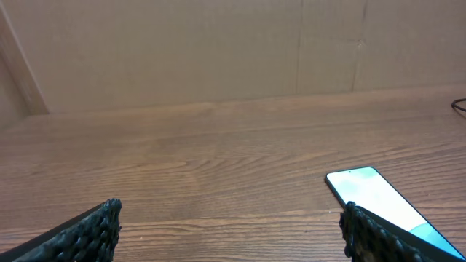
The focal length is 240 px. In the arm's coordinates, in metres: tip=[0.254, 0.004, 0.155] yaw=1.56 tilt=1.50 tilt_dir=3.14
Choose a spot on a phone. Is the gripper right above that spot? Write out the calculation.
Phone: pixel (358, 185)
Where the gripper would land: below the picture
Error right in the picture: about 0.161 m
Error up in the picture: about 0.176 m
Picture right, in the arm's axes = (cos(yaw), sin(yaw)) = (cos(1.56), sin(1.56)) = (0.011, 1.000)
Picture up, in the arm's axes = (-sin(yaw), cos(yaw)) = (-1.000, 0.011)
Move = error right * picture right + error up * picture up = 0.161 * (0.011, 1.000) + 0.176 * (-1.000, 0.011) = (-0.174, 0.163) m
Goal = tip + move = (0.254, 0.004) + (-0.174, 0.163) = (0.080, 0.167) m
Distance to move = sqrt((-0.174)^2 + 0.163^2) = 0.238 m
Lined up (within 0.02 m)? 0.238 >= 0.02, so no
